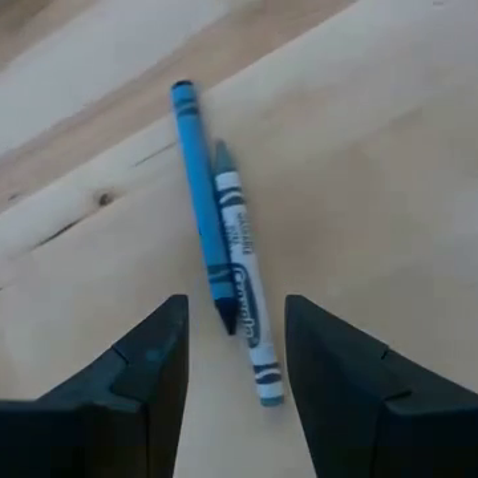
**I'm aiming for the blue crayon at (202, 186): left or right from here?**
Left.

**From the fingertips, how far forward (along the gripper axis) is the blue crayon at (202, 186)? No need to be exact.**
5 cm.

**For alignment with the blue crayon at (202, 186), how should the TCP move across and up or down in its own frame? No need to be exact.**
Left 1 cm, then up 2 cm.

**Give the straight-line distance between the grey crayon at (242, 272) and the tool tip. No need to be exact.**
4 cm.

